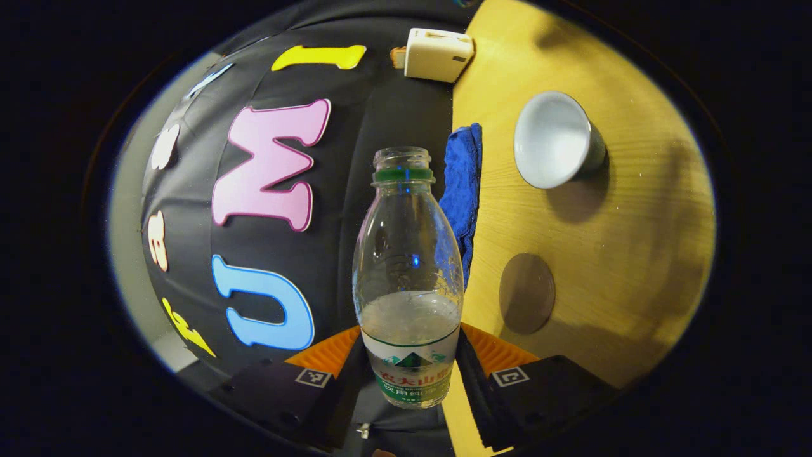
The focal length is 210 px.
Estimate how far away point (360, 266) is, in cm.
9.7
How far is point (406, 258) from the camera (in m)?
0.090
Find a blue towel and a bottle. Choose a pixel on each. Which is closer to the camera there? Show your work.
Blue towel: at (464, 148), depth ≈ 34.6 cm
Bottle: at (407, 264), depth ≈ 9.0 cm
Compare the depths: 9.0 < 34.6
Closer: bottle
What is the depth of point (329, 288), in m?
0.443
